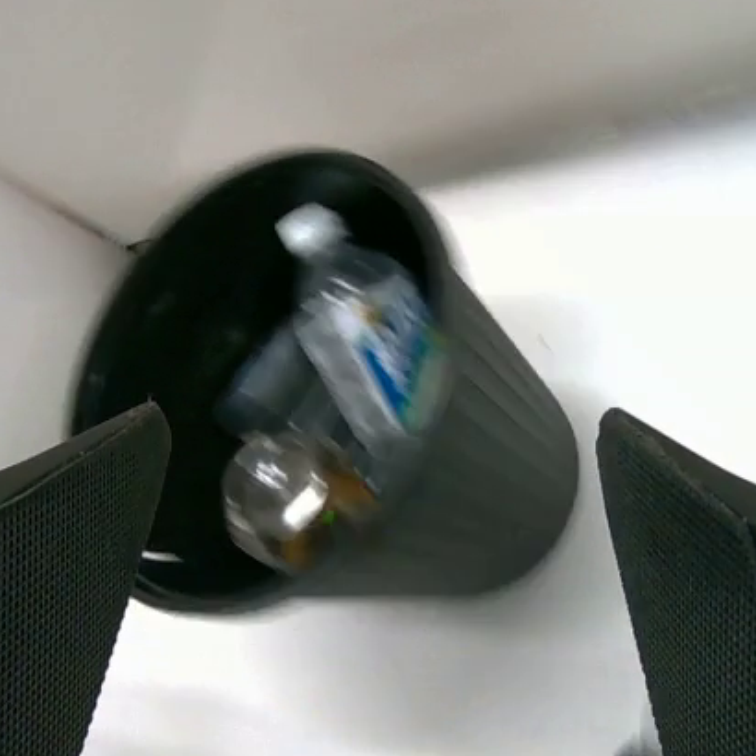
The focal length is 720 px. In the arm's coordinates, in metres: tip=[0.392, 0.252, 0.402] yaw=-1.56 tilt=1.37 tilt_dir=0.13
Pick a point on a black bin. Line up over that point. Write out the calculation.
Black bin: pixel (478, 509)
Going straight down, the gripper lands at: (703, 603)
Gap right in the image ≈ -0.076 m
Gap up in the image ≈ 0.033 m
Image right, in the arm's axes = (cos(yaw), sin(yaw)) = (cos(-1.56), sin(-1.56)) = (0.011, -1.000)
Image up, in the arm's axes = (-sin(yaw), cos(yaw)) = (1.000, 0.011)
Move = gap right * image right + gap up * image up = -0.076 * (0.011, -1.000) + 0.033 * (1.000, 0.011) = (0.032, 0.076) m
Target = tip + move = (0.392, 0.252) + (0.032, 0.076) = (0.424, 0.328) m
Length of the move = sqrt(0.032^2 + 0.076^2) = 0.082 m
Lined up before moving (within 0.02 m)? 0.082 >= 0.02, so no
